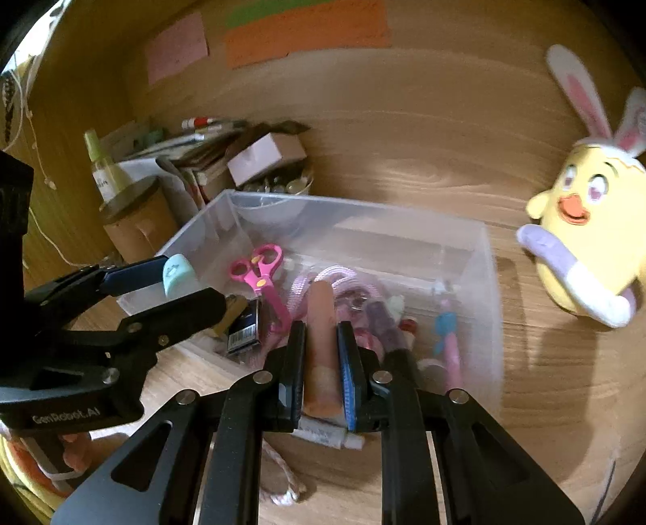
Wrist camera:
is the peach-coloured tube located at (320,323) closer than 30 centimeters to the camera yes
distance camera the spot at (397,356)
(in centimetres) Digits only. 13.0
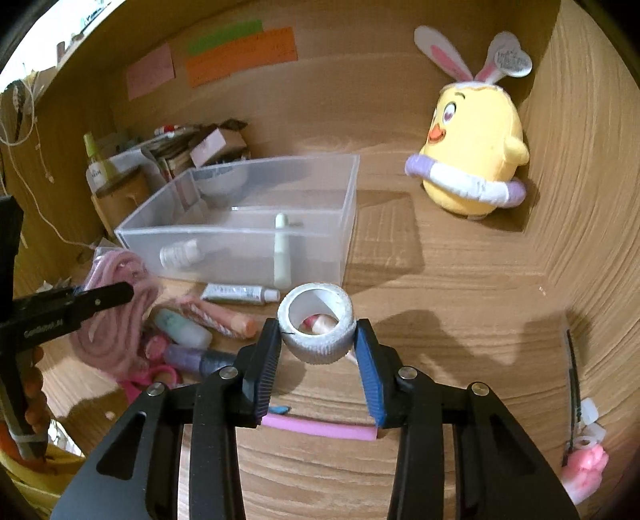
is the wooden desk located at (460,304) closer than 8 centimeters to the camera no
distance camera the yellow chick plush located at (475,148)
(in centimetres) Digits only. 19.7
